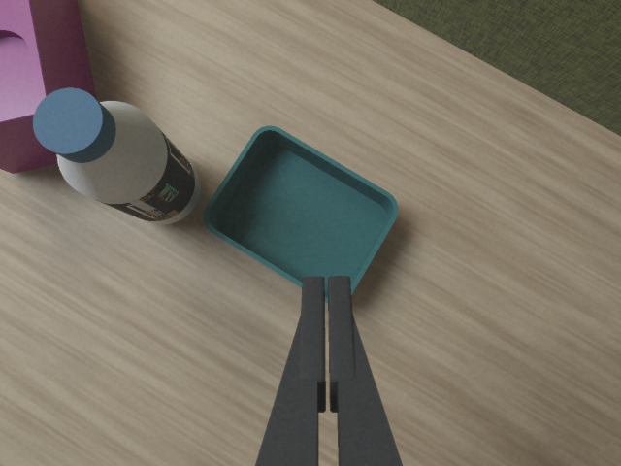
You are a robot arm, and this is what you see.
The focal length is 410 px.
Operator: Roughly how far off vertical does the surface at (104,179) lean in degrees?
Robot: 30
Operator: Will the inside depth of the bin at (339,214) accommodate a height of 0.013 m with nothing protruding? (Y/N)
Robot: Y
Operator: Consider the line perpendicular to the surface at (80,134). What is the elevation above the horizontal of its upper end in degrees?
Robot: 90
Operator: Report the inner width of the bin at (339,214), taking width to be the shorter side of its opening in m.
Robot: 0.077
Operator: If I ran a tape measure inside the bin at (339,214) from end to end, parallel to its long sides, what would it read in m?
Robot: 0.104
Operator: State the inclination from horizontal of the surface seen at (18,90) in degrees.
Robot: 0
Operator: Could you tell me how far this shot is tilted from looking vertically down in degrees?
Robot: 8
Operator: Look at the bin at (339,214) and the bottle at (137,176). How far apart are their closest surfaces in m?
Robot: 0.016
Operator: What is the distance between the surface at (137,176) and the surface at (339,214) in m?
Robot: 0.139
